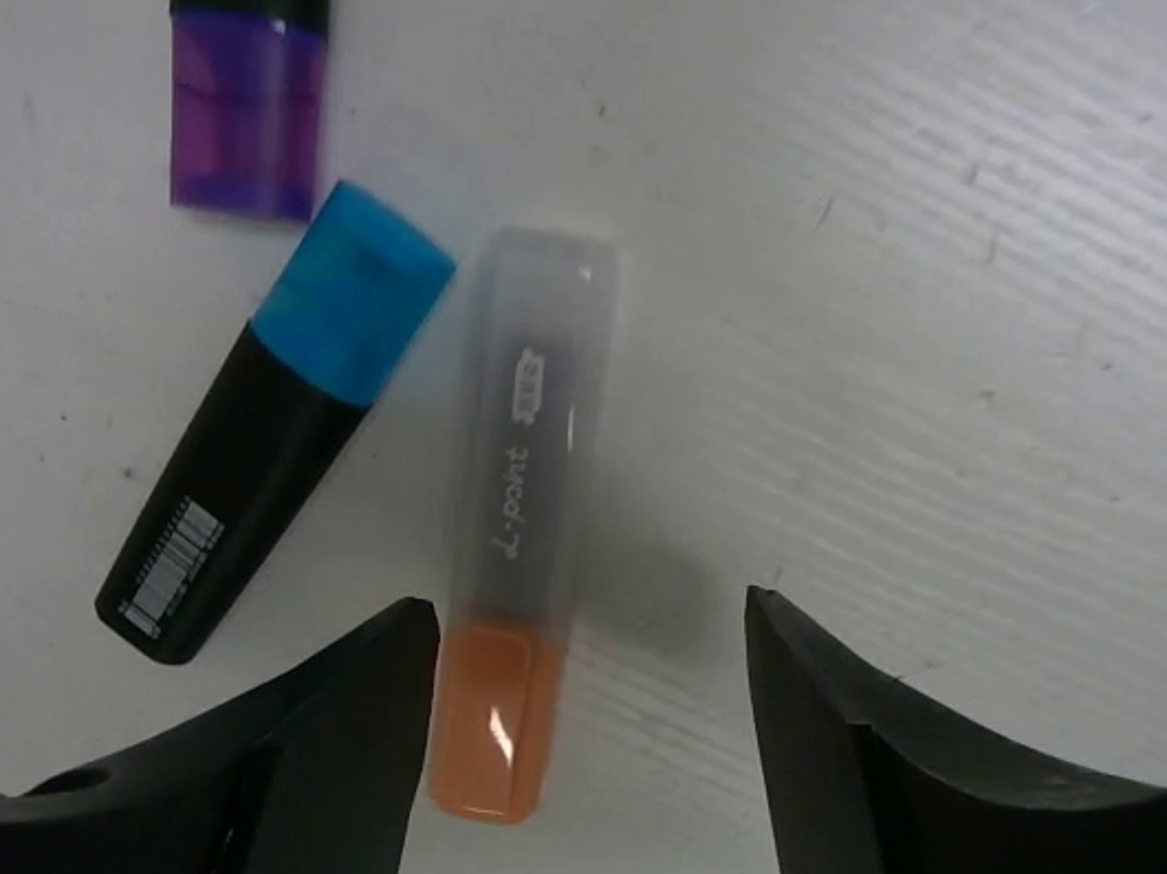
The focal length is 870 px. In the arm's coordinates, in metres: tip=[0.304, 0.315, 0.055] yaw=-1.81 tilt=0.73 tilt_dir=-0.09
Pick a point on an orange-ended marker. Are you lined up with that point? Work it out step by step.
Orange-ended marker: pixel (511, 527)
Spot straight below the gripper: (612, 575)
Error right in the image ≈ -0.016 m
Error up in the image ≈ 0.012 m
Image right, in the arm's axes = (cos(yaw), sin(yaw)) = (cos(-1.81), sin(-1.81)) = (-0.237, -0.972)
Image up, in the arm's axes = (-sin(yaw), cos(yaw)) = (0.972, -0.237)
Move = error right × image right + error up × image up = -0.016 × (-0.237, -0.972) + 0.012 × (0.972, -0.237) = (0.015, 0.013) m
Target = tip + move = (0.304, 0.315) + (0.015, 0.013) = (0.319, 0.328) m
Distance to move = √(0.015² + 0.013²) = 0.01985 m
Lined up (within 0.02 m)? 0.01985 < 0.02, so yes
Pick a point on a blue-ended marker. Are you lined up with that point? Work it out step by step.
Blue-ended marker: pixel (276, 450)
Spot straight below the gripper: (612, 575)
Error right in the image ≈ -0.061 m
Error up in the image ≈ 0.026 m
Image right, in the arm's axes = (cos(yaw), sin(yaw)) = (cos(-1.81), sin(-1.81)) = (-0.237, -0.972)
Image up, in the arm's axes = (-sin(yaw), cos(yaw)) = (0.972, -0.237)
Move = error right × image right + error up × image up = -0.061 × (-0.237, -0.972) + 0.026 × (0.972, -0.237) = (0.040, 0.053) m
Target = tip + move = (0.304, 0.315) + (0.040, 0.053) = (0.344, 0.368) m
Distance to move = √(0.040² + 0.053²) = 0.066 m
Lined up (within 0.02 m)? 0.066 ≥ 0.02, so no
